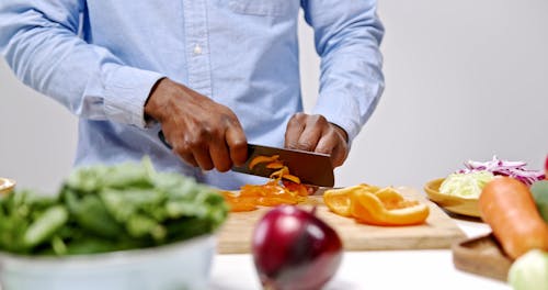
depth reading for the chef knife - 1.66 m
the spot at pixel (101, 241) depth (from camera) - 1.12 m
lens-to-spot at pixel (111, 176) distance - 1.14 m
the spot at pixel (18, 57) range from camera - 1.77 m
